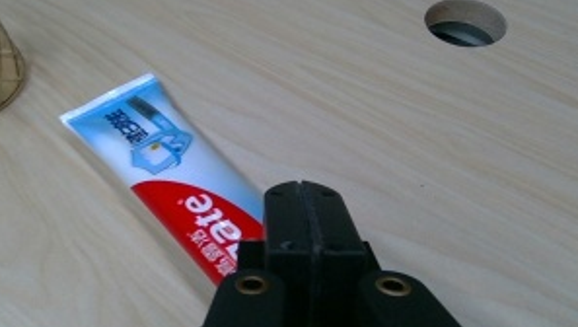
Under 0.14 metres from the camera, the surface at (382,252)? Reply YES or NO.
NO

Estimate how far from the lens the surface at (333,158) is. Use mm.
224 millimetres

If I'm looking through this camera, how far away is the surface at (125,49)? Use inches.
11.0 inches

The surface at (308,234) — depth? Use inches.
3.3 inches

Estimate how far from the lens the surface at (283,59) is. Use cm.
26.9 centimetres

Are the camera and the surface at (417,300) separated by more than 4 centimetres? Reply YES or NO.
YES

